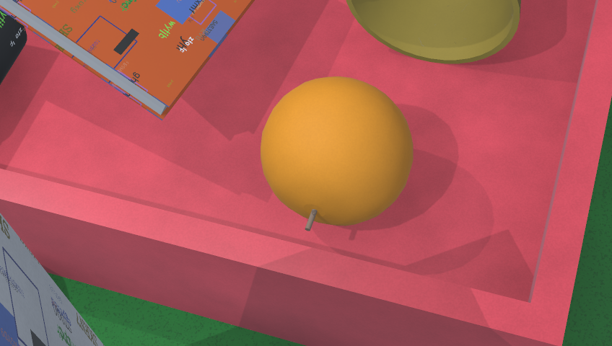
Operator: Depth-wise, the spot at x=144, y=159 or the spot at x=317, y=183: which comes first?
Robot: the spot at x=317, y=183
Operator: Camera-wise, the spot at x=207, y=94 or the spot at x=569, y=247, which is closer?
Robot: the spot at x=569, y=247
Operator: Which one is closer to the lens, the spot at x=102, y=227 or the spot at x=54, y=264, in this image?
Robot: the spot at x=102, y=227
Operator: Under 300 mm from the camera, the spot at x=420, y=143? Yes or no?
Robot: no
